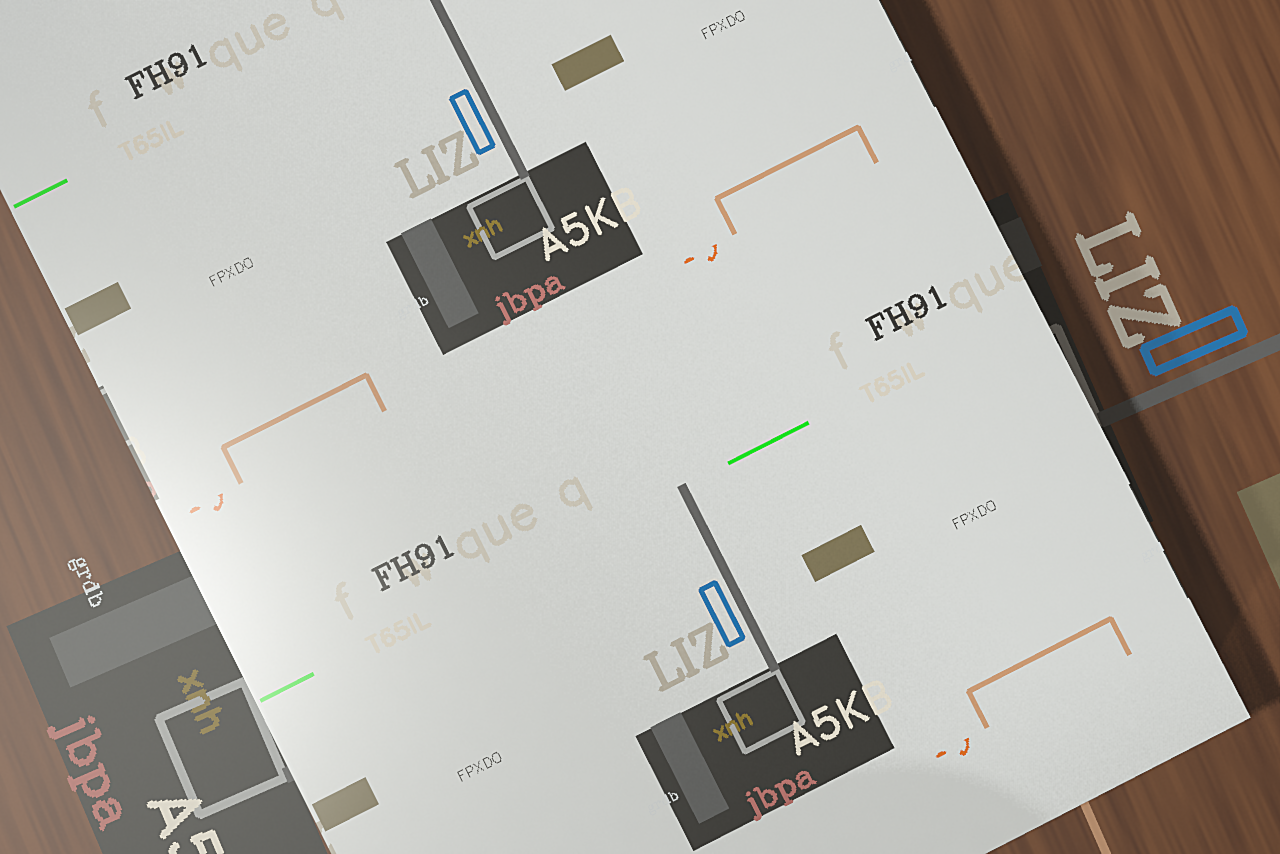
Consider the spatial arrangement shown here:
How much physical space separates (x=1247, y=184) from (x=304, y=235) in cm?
18.6

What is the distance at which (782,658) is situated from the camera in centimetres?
43.1

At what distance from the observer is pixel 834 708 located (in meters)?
0.431

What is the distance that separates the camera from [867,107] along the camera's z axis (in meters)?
0.436

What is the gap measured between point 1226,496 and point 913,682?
8.2 cm

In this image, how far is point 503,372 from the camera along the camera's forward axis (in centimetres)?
43.3

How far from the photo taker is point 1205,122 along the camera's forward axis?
46.9 cm

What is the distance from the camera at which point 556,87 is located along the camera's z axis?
0.435 metres

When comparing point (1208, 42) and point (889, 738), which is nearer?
point (889, 738)

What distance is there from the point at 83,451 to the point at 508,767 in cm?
10.9

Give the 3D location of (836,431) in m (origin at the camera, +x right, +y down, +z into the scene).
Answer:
(0.036, 0.001, 0.433)

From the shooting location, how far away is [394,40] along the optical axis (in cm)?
43.6

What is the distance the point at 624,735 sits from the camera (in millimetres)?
430

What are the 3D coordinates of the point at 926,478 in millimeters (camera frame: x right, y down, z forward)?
(53, 9, 433)

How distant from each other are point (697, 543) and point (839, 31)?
98 millimetres

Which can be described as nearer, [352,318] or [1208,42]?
[352,318]

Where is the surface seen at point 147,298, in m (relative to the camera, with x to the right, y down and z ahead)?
(-0.091, -0.024, 0.433)

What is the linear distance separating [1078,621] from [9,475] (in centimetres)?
20.9

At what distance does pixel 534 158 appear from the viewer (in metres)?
0.435

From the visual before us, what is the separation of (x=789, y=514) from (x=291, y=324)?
9.8 centimetres
